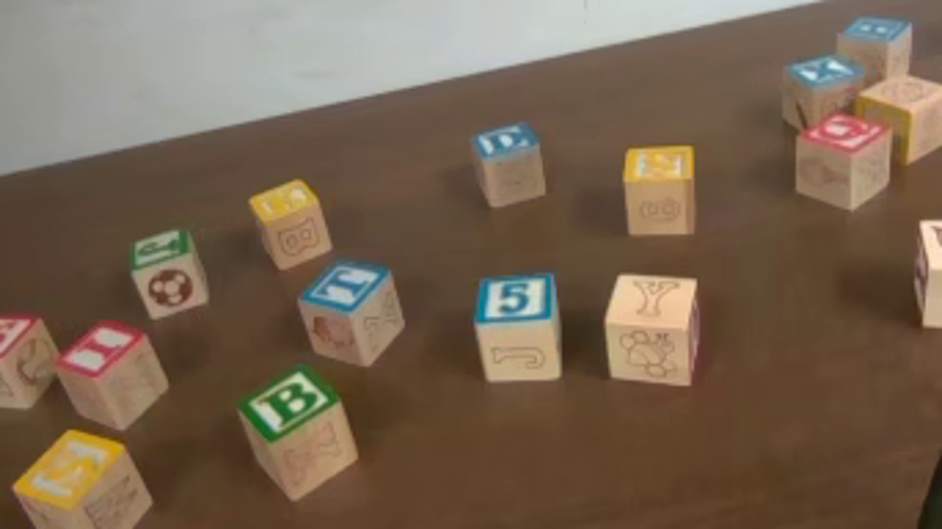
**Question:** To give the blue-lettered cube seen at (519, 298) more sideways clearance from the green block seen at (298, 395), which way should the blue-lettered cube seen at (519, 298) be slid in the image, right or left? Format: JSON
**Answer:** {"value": "right"}

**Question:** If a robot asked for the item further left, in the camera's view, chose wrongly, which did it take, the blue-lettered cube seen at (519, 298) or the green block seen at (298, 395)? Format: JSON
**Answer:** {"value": "the blue-lettered cube"}

